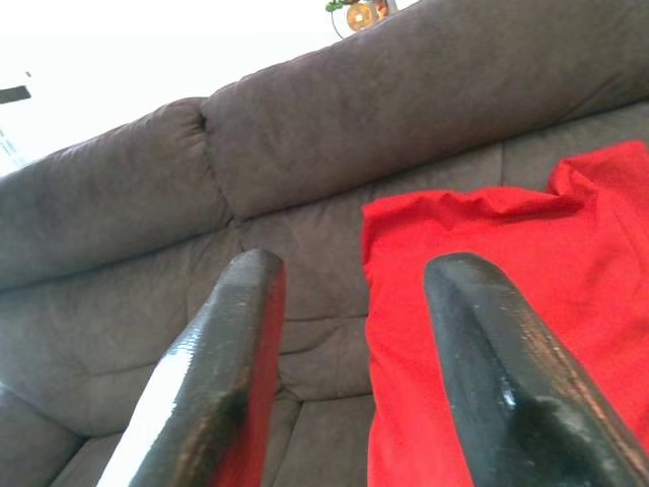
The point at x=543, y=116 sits 49.9 cm from the camera.
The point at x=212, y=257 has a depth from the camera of 68.3 cm.
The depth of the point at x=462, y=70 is 48.0 cm.
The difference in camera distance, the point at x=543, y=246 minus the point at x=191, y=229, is -21.9 cm.
